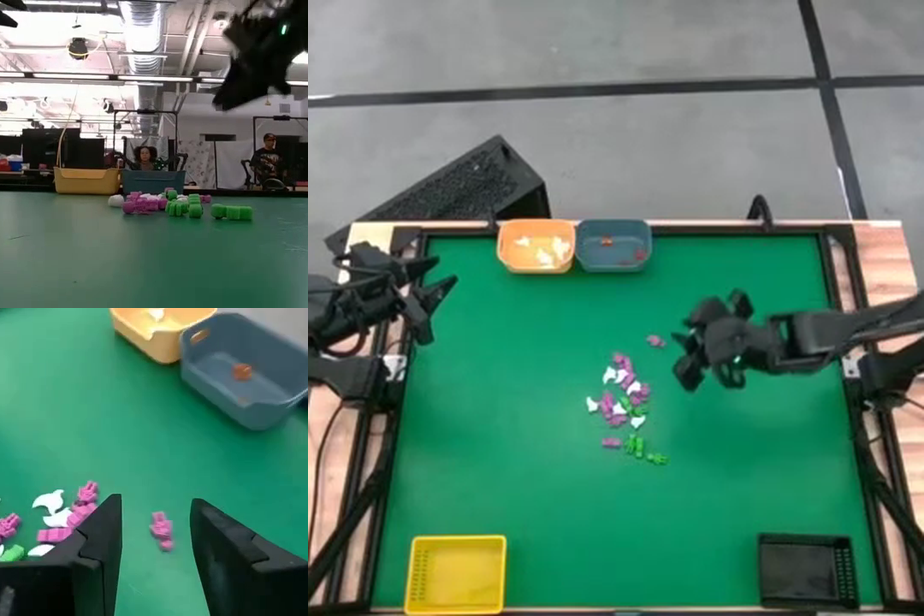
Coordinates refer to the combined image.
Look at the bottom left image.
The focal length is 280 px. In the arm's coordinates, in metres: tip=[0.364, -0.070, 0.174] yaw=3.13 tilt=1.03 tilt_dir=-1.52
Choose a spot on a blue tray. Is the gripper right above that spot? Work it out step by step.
Blue tray: pixel (256, 367)
Where the gripper would land: (161, 595)
Error right in the picture ~ 0.135 m
Error up in the picture ~ 0.257 m
Picture right, in the arm's axes = (cos(yaw), sin(yaw)) = (cos(3.13), sin(3.13)) = (-1.000, 0.012)
Picture up, in the arm's axes = (-sin(yaw), cos(yaw)) = (-0.012, -1.000)
Move = error right * picture right + error up * picture up = 0.135 * (-1.000, 0.012) + 0.257 * (-0.012, -1.000) = (-0.138, -0.255) m
Target = tip + move = (0.364, -0.070) + (-0.138, -0.255) = (0.226, -0.325) m
Distance to move = sqrt((-0.138)**2 + (-0.255)**2) = 0.290 m
Lined up (within 0.02 m)? 0.290 >= 0.02, so no
